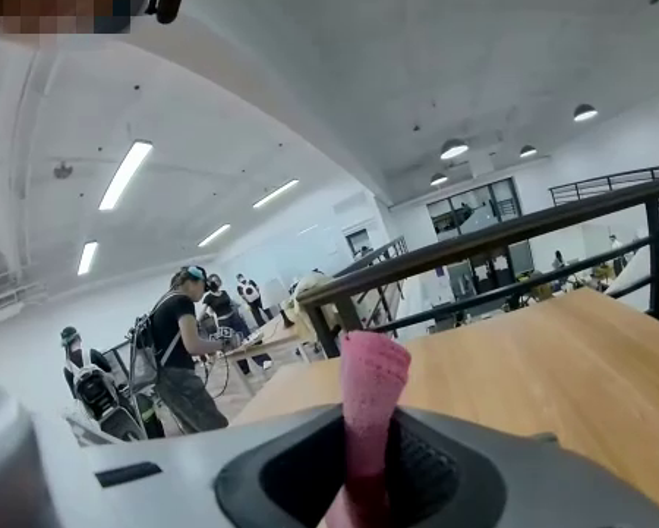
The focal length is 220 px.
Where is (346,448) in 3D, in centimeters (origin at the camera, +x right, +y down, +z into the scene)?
(0.5, 7.9, 7.5)

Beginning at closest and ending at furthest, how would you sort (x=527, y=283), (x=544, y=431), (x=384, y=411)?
(x=384, y=411)
(x=544, y=431)
(x=527, y=283)

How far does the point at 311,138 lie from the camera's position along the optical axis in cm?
194.2

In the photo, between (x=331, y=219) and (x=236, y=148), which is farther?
(x=331, y=219)

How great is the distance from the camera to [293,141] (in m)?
4.29

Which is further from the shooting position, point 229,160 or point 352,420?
point 229,160

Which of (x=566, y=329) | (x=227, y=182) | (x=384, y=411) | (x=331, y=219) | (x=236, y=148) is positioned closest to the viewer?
(x=384, y=411)

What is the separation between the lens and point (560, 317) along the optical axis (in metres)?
0.38

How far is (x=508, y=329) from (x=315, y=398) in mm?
580

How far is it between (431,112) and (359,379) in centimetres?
498.7

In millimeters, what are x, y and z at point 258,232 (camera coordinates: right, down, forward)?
(-1996, -901, 6199)

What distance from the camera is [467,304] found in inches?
26.69

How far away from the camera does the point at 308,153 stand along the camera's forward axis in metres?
4.81

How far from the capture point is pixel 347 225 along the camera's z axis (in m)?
5.46

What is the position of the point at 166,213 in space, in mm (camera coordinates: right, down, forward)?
(-3687, -1213, 4523)

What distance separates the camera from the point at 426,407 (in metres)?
0.35

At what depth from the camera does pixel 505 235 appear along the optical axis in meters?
0.58

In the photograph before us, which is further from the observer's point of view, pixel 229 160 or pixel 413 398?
pixel 229 160

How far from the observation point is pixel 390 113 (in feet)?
11.66

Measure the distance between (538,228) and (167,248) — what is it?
6.75 metres

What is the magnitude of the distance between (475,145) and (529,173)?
1.84m

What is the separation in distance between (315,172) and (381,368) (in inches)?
224.72

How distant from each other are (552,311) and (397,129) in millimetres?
4711
